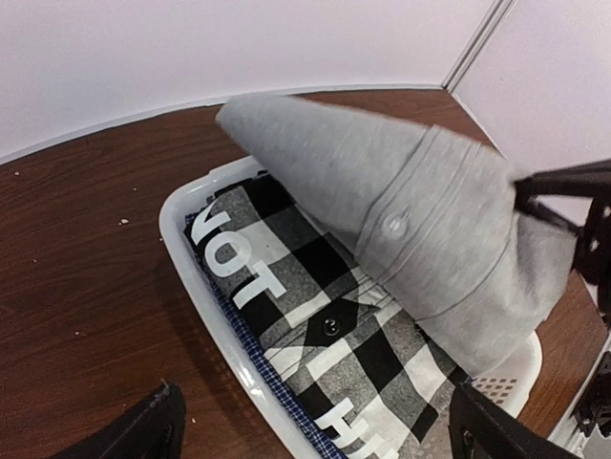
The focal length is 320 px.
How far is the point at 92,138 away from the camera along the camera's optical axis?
37.9 centimetres

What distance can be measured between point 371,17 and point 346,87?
0.152 meters

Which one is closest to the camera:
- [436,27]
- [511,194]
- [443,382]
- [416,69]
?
[511,194]

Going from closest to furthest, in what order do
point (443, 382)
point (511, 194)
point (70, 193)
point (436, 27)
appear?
point (511, 194) → point (443, 382) → point (70, 193) → point (436, 27)

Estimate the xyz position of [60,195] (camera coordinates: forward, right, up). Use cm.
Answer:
(32.7, -32.9, 5.7)

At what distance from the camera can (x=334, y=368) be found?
0.204 meters

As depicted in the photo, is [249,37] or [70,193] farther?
[249,37]

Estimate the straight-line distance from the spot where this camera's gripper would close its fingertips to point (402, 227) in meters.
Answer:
0.100

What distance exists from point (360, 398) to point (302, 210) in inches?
6.17

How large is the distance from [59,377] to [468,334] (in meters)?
0.367

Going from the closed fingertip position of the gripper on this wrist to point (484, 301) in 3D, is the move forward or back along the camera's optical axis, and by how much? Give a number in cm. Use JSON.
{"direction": "forward", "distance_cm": 6.3}

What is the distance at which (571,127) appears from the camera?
1.651 ft

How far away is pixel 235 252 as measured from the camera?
231mm

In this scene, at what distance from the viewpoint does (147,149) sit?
1.296ft

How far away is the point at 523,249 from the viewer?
152 millimetres

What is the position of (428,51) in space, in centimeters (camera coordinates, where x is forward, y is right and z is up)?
(60.5, 25.7, 42.1)

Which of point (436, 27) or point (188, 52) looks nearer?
point (188, 52)

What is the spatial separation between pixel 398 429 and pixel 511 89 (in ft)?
2.473

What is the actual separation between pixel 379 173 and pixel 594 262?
134 millimetres

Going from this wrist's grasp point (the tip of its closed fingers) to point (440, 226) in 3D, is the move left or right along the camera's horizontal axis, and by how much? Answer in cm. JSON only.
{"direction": "right", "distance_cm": 6.4}

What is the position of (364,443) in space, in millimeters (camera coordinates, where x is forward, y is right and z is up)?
(180, 33, -133)

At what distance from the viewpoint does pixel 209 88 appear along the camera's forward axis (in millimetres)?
469

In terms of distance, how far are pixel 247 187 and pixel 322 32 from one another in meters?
0.378

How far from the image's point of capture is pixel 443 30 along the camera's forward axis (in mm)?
561

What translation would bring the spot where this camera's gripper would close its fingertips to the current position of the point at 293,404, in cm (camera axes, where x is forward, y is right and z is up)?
(10.4, -1.4, -5.8)

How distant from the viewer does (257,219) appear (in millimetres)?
252

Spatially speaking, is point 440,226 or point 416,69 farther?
point 416,69
